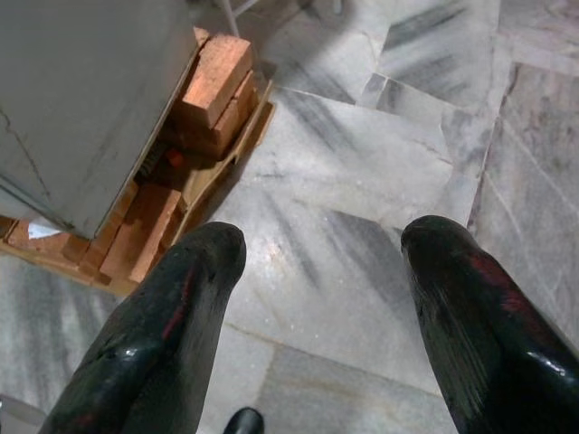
What distance is there between the surface at 338,329 and the surface at 318,392?
12.0 centimetres
What's the length of the vector from the surface at 47,297 to the surface at 321,395?
57.7 centimetres
How far is the surface at 321,395 from where the picture was taken?
67.5 centimetres
Distance of the surface at 522,265 from the lens?
79.0 centimetres
At what distance from the camera does the surface at 338,329 appear?
72.3 centimetres
How far do you reckon the surface at 522,265 is from the surface at 441,228?
84.8 centimetres
